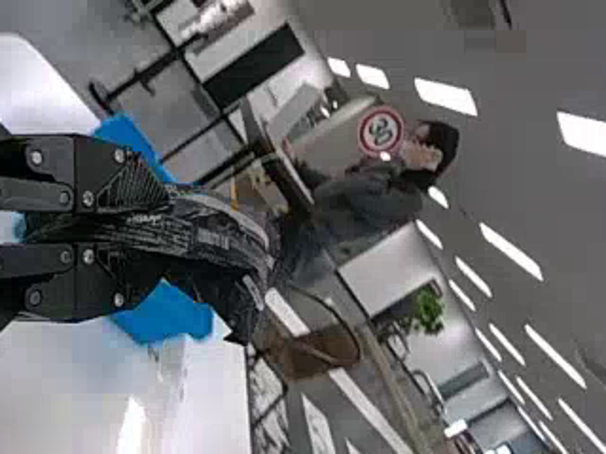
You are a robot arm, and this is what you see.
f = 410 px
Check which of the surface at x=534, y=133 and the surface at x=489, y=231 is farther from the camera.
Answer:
The surface at x=489, y=231.
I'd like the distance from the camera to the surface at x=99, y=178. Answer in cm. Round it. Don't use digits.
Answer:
Fourteen centimetres.
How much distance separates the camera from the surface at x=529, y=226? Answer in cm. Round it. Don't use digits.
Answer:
Four hundred forty-five centimetres.
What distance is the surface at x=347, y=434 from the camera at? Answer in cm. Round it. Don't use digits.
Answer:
Three hundred sixty-three centimetres.
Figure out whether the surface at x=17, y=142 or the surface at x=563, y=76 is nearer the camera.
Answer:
The surface at x=17, y=142.
